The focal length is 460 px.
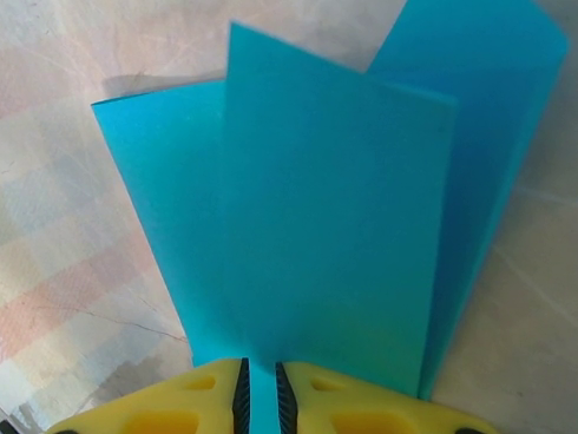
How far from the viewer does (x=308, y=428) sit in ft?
0.21

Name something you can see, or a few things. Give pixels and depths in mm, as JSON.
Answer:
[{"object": "paper plane", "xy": [335, 229], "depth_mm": 67}]

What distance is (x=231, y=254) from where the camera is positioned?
3.37 inches

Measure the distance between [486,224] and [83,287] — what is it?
0.13 meters

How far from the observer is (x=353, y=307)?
0.07 m

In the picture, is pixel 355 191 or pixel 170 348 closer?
pixel 355 191

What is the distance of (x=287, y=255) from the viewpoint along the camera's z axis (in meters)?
0.08

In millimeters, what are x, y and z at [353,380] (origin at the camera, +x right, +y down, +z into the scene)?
(11, 27, 79)

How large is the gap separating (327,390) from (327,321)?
1.1 cm

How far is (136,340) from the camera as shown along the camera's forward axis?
5.40 inches

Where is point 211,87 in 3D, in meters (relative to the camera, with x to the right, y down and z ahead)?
(-0.012, -0.020, 0.069)

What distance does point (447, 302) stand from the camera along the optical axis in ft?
0.20

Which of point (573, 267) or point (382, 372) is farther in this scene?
point (382, 372)

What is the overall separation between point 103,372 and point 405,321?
147 mm

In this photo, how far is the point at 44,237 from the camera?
148 mm

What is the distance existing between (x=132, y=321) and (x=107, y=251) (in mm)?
24

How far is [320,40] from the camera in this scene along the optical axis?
5.6cm

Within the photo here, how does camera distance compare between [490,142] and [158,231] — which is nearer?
[490,142]
